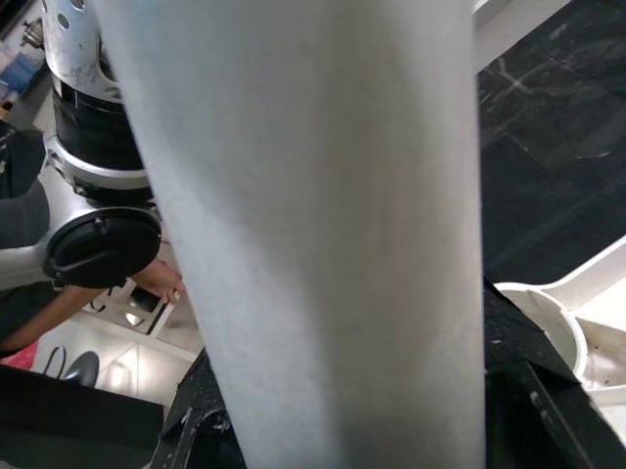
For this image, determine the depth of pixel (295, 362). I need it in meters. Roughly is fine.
Approximately 0.05 m.
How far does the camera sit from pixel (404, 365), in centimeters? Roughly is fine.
6 cm or so.
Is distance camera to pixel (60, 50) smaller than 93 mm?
No
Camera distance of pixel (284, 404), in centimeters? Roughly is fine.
Around 6 cm.
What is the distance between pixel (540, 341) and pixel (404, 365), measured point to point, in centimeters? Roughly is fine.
About 3 cm apart.
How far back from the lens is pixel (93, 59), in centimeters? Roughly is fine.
It's about 18 cm away.
